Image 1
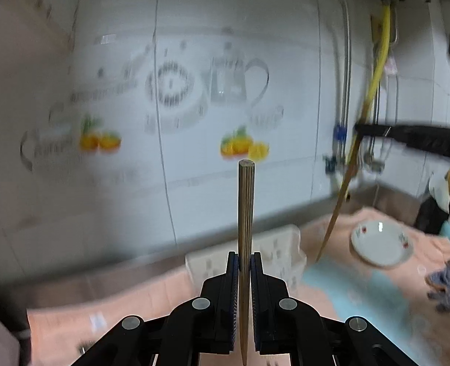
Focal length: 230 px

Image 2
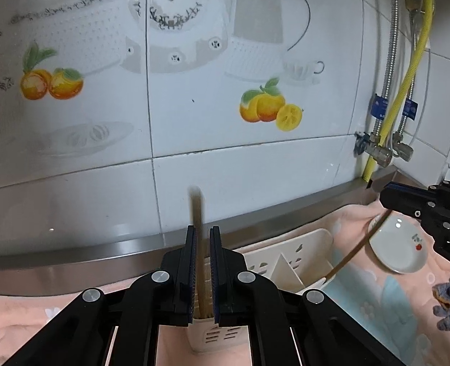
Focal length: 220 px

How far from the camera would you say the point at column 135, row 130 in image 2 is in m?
0.201m
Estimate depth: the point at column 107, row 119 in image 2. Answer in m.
0.182m
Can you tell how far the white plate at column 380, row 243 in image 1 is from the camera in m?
0.492m
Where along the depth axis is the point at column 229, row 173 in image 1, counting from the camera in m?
0.407m
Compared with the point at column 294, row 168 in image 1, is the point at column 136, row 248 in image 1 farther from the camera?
no
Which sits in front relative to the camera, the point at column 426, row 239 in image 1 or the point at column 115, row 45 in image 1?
the point at column 115, row 45 in image 1
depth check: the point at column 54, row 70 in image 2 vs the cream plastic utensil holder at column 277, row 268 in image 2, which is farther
the cream plastic utensil holder at column 277, row 268 in image 2
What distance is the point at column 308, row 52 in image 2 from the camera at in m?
0.234m
